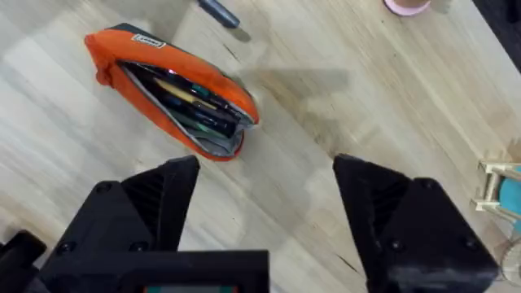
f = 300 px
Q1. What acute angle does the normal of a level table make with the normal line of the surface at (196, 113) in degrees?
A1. About 14 deg

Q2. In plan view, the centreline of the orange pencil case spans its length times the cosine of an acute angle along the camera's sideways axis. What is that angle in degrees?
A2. About 33 deg

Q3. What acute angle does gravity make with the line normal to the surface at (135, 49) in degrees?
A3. About 63 deg

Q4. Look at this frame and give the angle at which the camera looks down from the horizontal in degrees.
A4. About 76 deg

